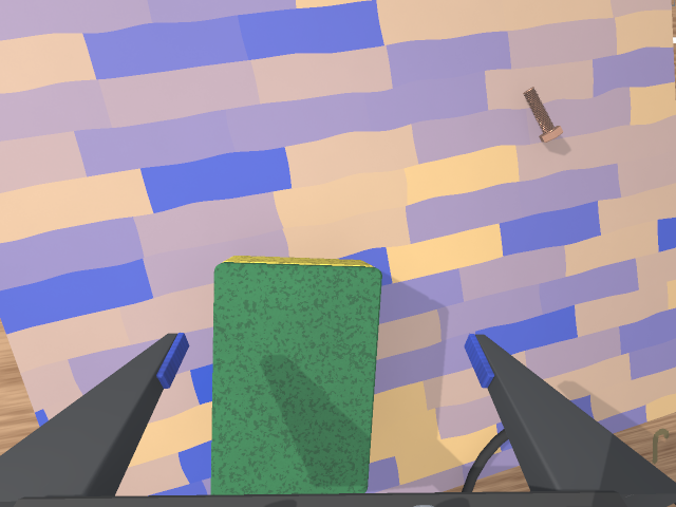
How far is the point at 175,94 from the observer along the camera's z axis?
5.50 inches

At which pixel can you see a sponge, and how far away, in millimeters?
(293, 375), 129 millimeters

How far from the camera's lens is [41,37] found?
0.13 m

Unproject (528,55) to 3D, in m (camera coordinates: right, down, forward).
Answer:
(0.105, -0.109, 0.165)

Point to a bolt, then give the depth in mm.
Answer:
(542, 116), 163 mm

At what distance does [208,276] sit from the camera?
0.493 ft

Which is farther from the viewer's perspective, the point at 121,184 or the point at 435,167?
the point at 435,167

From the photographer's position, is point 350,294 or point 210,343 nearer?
point 350,294

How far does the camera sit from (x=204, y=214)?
0.15 m

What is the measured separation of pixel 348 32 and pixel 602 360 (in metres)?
0.25

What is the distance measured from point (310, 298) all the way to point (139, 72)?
0.13 m

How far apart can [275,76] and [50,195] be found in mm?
117

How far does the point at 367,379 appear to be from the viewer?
0.13 m

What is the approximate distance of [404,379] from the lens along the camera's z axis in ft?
0.57

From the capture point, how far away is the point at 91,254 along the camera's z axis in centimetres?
14.1

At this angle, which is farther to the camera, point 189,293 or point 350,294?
point 189,293

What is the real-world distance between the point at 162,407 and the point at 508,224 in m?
0.21

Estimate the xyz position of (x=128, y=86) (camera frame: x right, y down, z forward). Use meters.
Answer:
(-0.095, -0.076, 0.136)

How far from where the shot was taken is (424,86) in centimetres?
15.7
